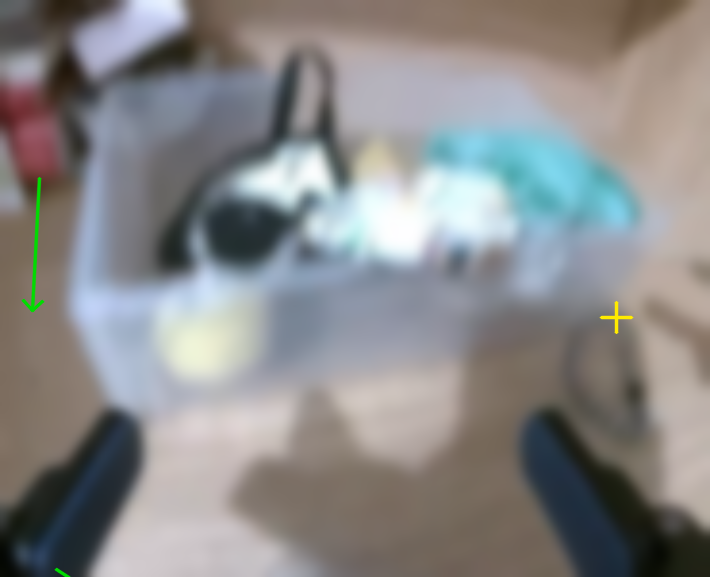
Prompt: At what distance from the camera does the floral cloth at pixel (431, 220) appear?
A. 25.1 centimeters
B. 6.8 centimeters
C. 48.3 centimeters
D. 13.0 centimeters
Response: D

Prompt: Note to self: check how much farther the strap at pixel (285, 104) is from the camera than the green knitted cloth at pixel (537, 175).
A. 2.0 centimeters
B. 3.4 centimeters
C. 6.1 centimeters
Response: B

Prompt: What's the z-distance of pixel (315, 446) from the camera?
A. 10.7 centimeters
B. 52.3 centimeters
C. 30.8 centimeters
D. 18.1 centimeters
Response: D

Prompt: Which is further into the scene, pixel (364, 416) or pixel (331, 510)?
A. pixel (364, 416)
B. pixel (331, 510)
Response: A

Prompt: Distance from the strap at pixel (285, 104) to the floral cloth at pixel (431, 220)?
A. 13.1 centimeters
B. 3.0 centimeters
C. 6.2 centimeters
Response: A

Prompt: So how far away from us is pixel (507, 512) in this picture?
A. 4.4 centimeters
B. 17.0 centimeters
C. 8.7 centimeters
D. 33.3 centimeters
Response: B

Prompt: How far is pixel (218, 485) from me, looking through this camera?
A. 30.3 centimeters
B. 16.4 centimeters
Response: B

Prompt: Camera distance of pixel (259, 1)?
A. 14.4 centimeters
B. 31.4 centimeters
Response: B

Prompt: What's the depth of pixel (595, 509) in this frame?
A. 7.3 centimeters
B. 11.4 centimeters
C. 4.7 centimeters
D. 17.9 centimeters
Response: A

